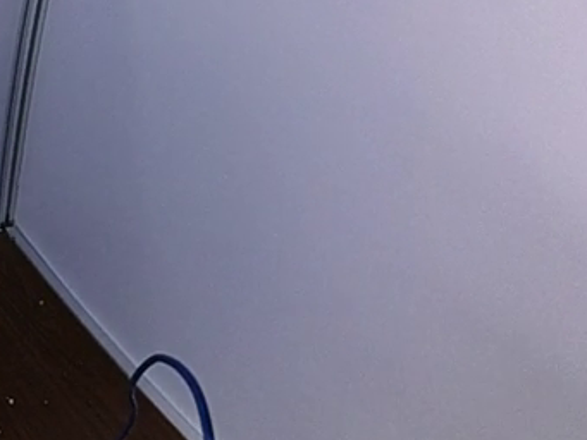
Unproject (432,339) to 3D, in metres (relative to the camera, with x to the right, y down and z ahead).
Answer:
(0.136, 0.115, 0.549)

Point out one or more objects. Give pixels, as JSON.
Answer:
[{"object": "cable", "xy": [173, 361]}]

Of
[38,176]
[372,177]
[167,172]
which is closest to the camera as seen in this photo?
[372,177]

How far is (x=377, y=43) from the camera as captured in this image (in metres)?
0.53

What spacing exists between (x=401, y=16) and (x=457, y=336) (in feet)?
0.98

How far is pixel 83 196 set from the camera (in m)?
0.85

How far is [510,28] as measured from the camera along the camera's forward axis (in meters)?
0.45

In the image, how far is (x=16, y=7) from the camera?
0.82 m

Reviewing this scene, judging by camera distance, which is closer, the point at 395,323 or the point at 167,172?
the point at 395,323

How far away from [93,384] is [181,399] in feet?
0.42

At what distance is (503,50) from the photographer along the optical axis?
45.8 cm

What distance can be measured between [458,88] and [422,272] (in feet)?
0.57

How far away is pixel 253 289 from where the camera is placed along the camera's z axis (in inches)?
26.60

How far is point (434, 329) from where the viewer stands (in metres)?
0.55

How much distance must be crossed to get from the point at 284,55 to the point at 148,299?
0.40 metres

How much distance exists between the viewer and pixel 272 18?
1.931 ft

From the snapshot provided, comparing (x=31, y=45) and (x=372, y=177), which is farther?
(x=31, y=45)

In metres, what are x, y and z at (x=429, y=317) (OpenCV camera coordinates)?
(0.131, 0.093, 0.548)
